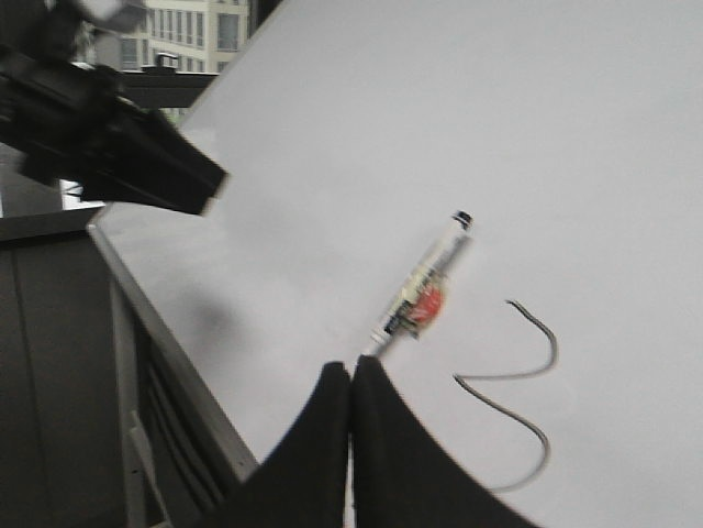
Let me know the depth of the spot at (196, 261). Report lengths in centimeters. about 63.5 cm
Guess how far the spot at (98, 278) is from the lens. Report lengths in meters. about 0.968 m
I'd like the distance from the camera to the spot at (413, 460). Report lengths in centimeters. about 7.5 cm
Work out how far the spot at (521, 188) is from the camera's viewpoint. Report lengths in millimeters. about 410 mm
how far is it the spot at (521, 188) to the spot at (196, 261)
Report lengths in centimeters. about 39.1 cm
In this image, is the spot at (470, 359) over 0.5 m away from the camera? nope
